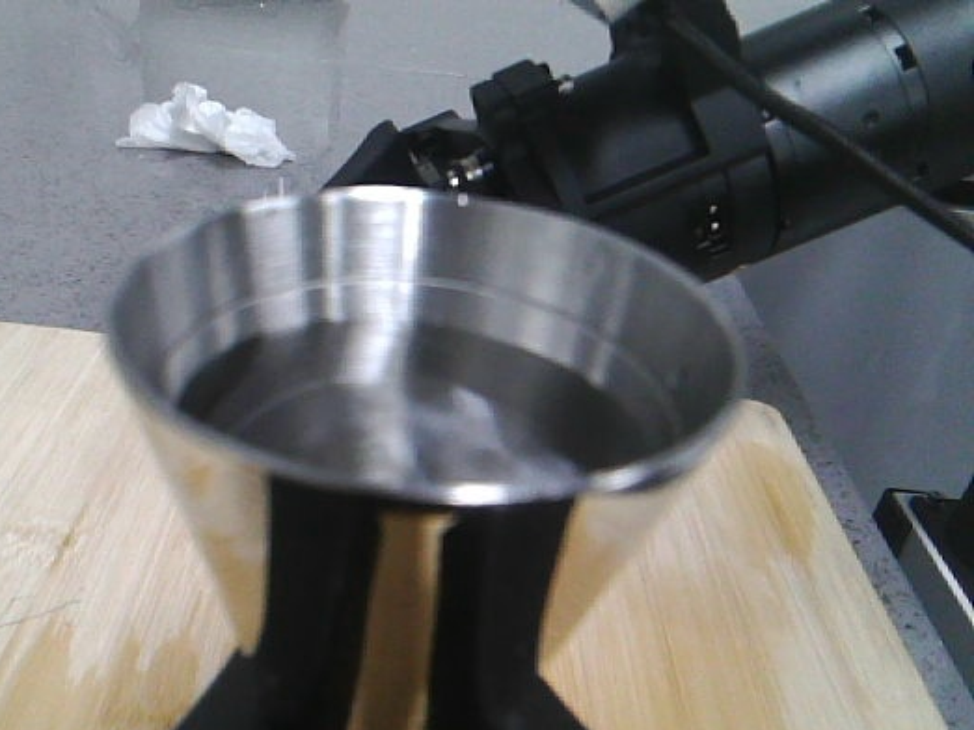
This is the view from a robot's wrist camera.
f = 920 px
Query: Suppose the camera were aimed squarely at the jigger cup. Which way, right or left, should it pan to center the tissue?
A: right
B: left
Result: B
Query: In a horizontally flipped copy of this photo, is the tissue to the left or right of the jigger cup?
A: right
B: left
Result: A
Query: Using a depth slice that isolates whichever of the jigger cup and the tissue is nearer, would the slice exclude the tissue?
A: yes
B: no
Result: A
